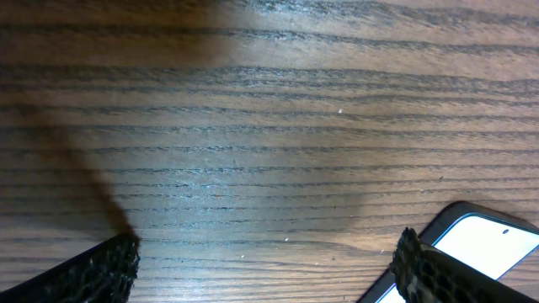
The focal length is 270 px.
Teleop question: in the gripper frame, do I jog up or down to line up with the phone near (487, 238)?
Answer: down
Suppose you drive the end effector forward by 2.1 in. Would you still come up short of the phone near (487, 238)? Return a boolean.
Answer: false
